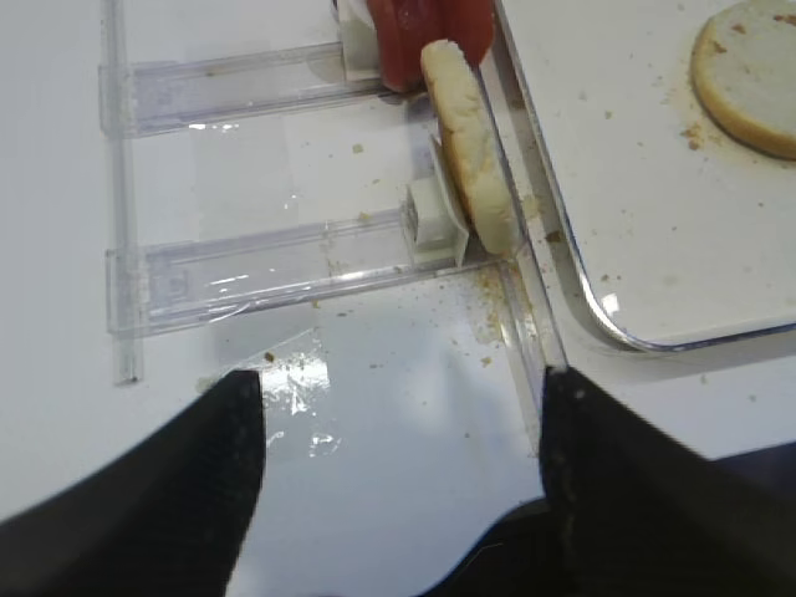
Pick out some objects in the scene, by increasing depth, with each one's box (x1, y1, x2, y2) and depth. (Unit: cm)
1. bread slice: [422, 40, 517, 255], 20.2 cm
2. red tomato slice: [367, 0, 494, 92], 26.6 cm
3. white tray: [500, 0, 796, 349], 28.4 cm
4. bread slice: [692, 0, 796, 159], 30.5 cm

